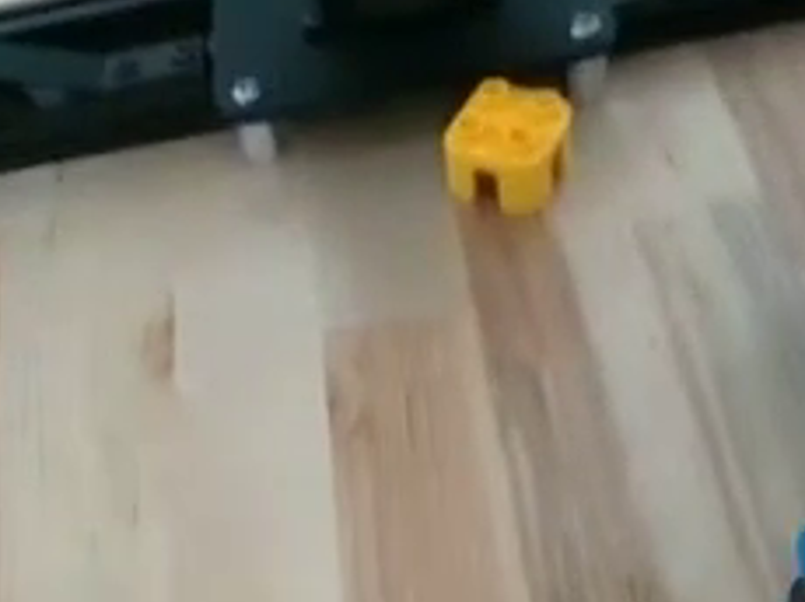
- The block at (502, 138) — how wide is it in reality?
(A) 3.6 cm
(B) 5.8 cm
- (A) 3.6 cm
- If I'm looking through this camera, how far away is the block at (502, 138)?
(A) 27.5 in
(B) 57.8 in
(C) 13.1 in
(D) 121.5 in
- (C) 13.1 in
